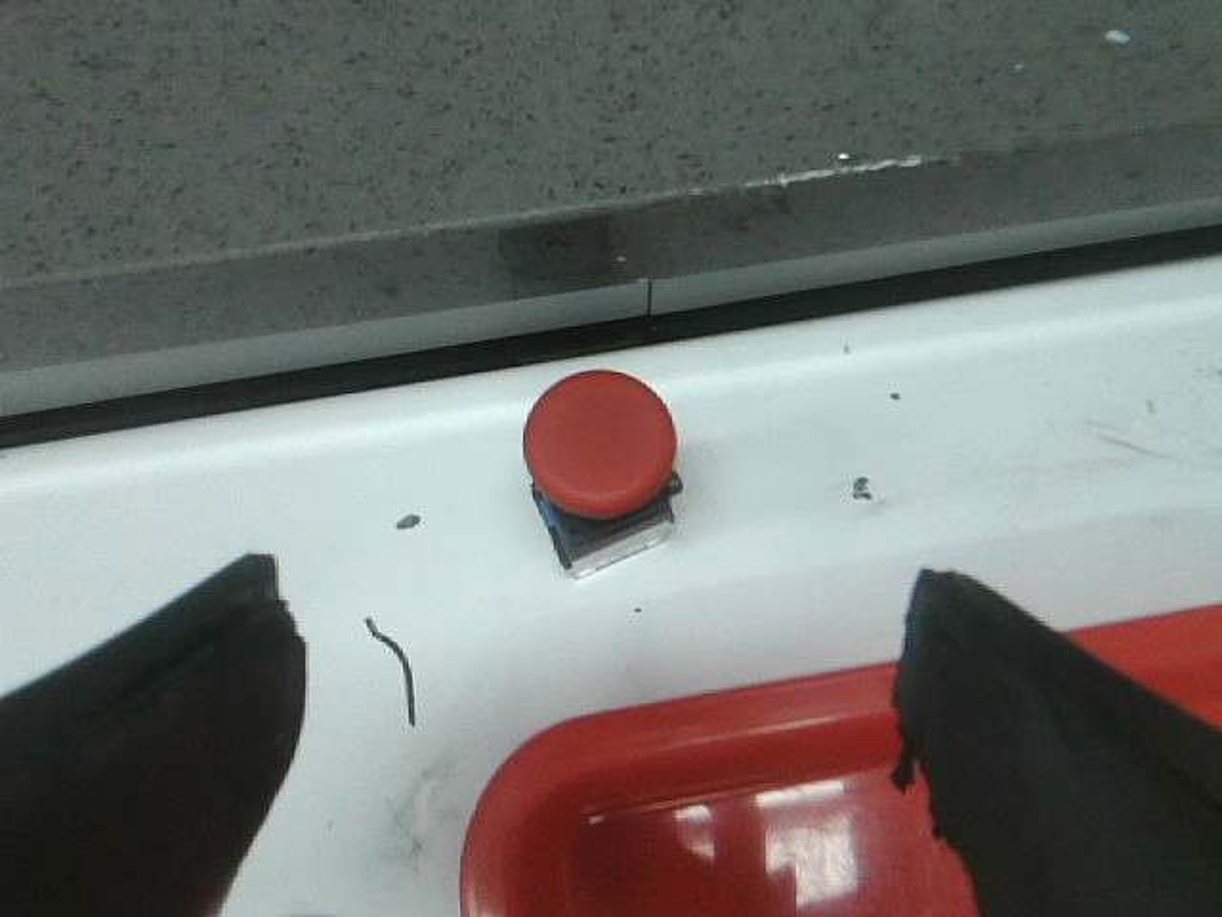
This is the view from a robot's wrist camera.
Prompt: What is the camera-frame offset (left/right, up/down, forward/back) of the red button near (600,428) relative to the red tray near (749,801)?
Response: 4.1 centimetres to the left, 10.3 centimetres up and 2.8 centimetres back.

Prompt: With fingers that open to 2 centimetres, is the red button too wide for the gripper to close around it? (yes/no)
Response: Yes.

